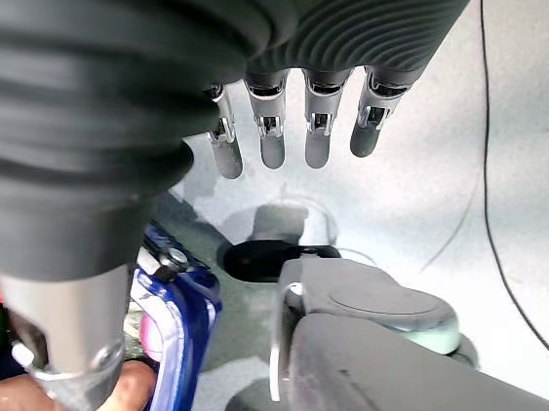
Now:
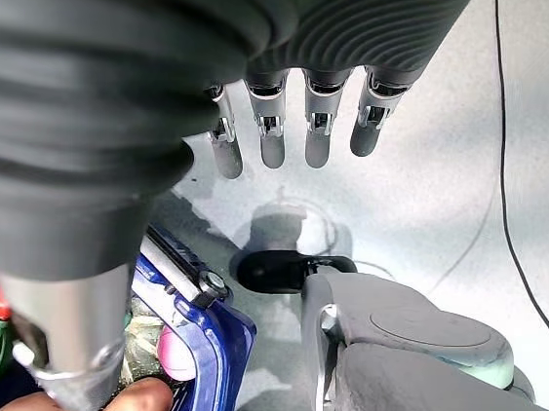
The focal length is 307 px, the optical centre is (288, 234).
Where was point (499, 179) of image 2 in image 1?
[482, 169]
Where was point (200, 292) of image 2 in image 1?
[160, 266]
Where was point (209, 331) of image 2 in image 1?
[170, 303]
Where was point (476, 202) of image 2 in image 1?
[460, 191]
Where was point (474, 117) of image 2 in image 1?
[458, 107]
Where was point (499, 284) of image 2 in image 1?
[483, 273]
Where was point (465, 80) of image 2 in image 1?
[450, 70]
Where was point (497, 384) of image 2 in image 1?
[438, 349]
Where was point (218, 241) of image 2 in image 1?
[206, 231]
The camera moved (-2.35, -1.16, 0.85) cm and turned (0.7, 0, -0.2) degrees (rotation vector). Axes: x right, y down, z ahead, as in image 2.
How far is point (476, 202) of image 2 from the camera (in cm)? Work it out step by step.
Match in image 1: (460, 191)
Lens distortion: small
Corrected for the turn = (460, 191) rotated by (-0.7, 0, 0.2) degrees = (460, 195)
Shift in x = 460 - 476 = -16 px
Pixels from centre = 460 - 288 = 172 px
Depth = (focal length × move right - pixels from centre × move ahead) / shift = (307 × (-2.35) - 172 × 0.85) / (-16) = (-721.45 - 146.2) / (-16) = -867.65 / (-16) = 54.2 cm
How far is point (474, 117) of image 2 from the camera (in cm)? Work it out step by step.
Match in image 1: (458, 107)
Lens distortion: small
Corrected for the turn = (458, 107) rotated by (-0.7, 0, 0.2) degrees = (458, 112)
Shift in x = 458 - 474 = -16 px
Pixels from centre = 458 - 288 = 170 px
Depth = (focal length × move right - pixels from centre × move ahead) / shift = (307 × (-2.35) - 170 × 0.85) / (-16) = (-721.45 - 144.5) / (-16) = -865.95 / (-16) = 54.1 cm
